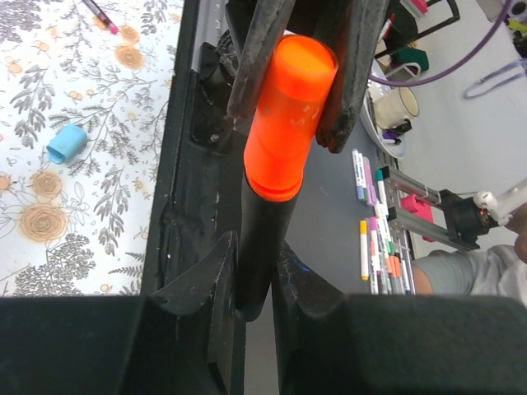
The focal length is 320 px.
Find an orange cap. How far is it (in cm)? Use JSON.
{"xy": [302, 67], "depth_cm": 6.5}
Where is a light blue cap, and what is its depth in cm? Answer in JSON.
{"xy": [70, 139], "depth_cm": 34.8}
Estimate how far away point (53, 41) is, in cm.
39.0
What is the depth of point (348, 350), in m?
0.032
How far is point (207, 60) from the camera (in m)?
0.525
